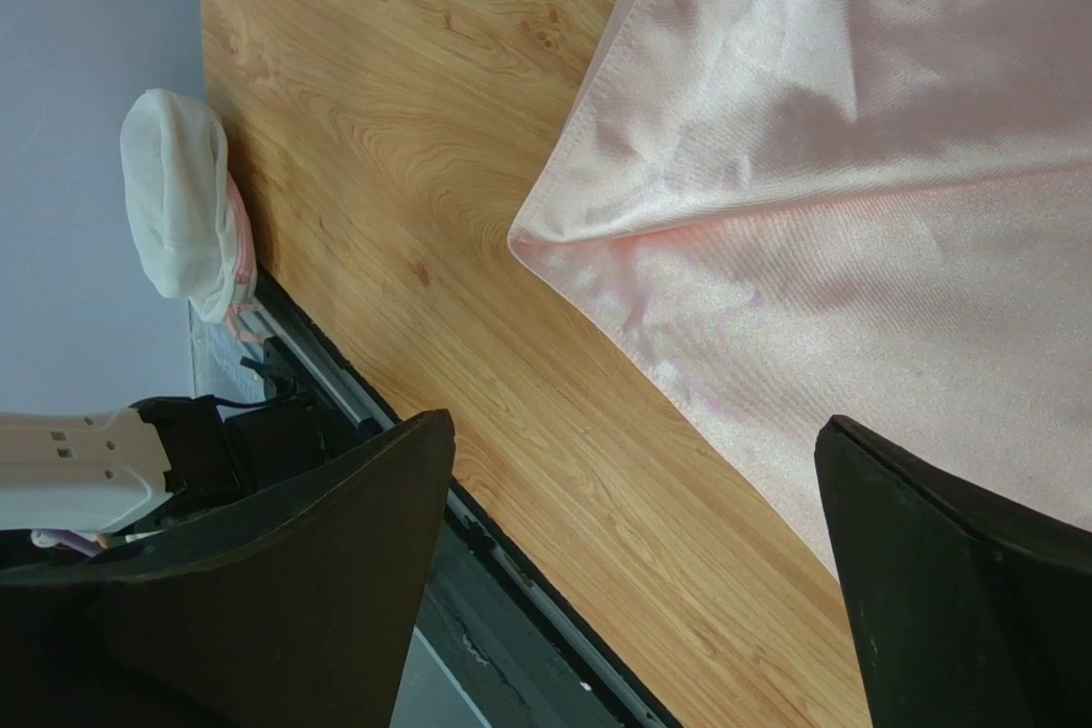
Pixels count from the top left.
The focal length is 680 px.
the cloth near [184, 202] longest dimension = 7 inches
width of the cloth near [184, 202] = 3 inches
